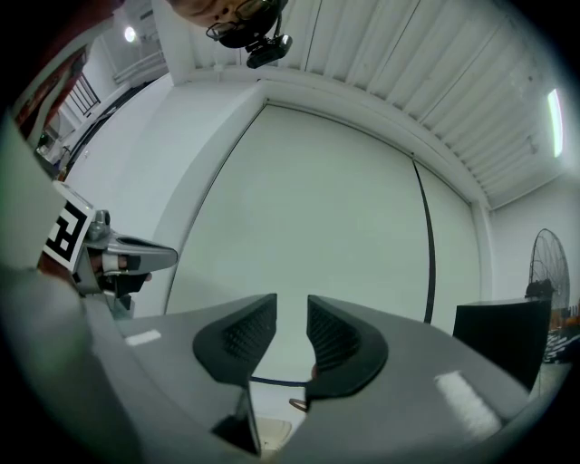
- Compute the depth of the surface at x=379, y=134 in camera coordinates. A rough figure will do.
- That's 1.12 m.
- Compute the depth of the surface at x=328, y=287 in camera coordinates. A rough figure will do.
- That's 0.67 m.
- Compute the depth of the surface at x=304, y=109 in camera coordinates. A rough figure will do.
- That's 1.08 m.
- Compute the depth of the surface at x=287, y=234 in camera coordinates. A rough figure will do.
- That's 0.73 m.
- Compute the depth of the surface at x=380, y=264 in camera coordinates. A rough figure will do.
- That's 0.75 m.
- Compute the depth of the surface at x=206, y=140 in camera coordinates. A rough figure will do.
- That's 0.60 m.
